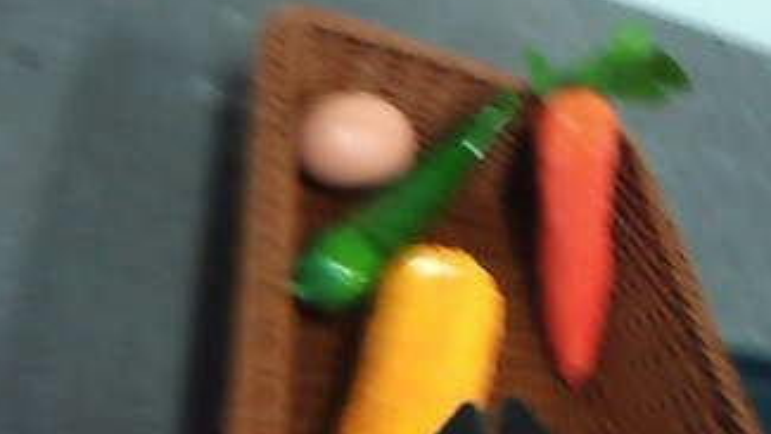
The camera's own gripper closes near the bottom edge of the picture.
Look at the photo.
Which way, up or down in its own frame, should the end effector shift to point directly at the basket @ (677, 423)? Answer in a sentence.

In the gripper's own frame, pointing straight at the basket @ (677, 423) requires the gripper to move down.

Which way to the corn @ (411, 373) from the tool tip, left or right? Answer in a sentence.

The lateral correction needed for the corn @ (411, 373) is to the left.

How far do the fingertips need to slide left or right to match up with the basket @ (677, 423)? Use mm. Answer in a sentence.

I need to move sideways to line up with the basket @ (677, 423), and the move is 71 mm to the right.

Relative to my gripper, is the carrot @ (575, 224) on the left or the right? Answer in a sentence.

From the hand's current position, the carrot @ (575, 224) is to the right.

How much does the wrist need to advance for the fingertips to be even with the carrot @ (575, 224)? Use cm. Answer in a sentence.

Projected onto the approach axis, the distance from the fingertips to the carrot @ (575, 224) comes to 33.7 cm.

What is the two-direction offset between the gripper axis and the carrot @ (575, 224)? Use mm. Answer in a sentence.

In gripper coordinates, pointing the fingers straight at the carrot @ (575, 224) calls for a shift of 36 mm to the right and 119 mm down.

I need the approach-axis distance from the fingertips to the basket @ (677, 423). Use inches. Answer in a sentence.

Only counting the approach direction, the basket @ (677, 423) is forward of the fingertip plane by 10.0 in.

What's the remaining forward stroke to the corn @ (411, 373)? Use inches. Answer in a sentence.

The axial distance from the jaws to the corn @ (411, 373) is 8.1 in.

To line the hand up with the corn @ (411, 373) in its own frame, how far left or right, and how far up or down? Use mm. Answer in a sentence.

The sideways and vertical offset from the gripper's axis to the corn @ (411, 373) is 28 mm to the left and 116 mm down.

